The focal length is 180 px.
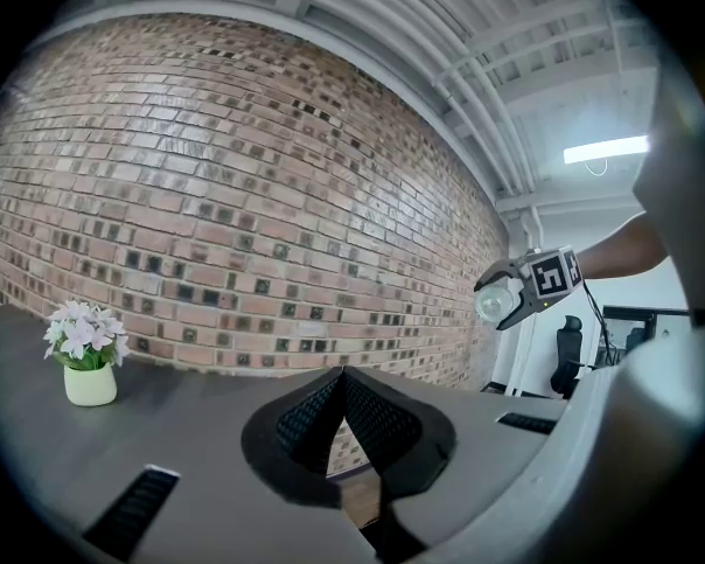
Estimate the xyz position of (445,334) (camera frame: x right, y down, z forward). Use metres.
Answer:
(0.622, 0.355, 1.090)

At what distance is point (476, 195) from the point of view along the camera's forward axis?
1.389 meters

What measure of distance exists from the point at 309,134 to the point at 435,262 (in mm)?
898

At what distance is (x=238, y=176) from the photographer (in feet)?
1.398

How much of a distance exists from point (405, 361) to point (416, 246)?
600 millimetres

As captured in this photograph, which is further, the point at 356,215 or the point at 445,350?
the point at 445,350

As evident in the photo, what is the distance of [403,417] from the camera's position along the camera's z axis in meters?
0.058

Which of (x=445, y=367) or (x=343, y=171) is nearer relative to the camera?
(x=343, y=171)

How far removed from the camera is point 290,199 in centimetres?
52.0

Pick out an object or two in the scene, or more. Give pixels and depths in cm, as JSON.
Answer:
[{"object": "cup", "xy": [491, 303], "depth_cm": 30.4}]

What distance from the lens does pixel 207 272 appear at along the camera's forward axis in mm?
406

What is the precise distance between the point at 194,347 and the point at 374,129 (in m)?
1.138

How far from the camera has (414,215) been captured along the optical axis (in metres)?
0.856

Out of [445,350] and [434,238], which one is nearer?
[434,238]

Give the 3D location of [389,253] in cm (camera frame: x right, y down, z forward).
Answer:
(16.3, -12.4, 76.4)

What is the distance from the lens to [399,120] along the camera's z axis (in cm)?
79.0

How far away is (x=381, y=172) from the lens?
72.1 centimetres

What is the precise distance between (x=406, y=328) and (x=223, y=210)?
35.30 inches
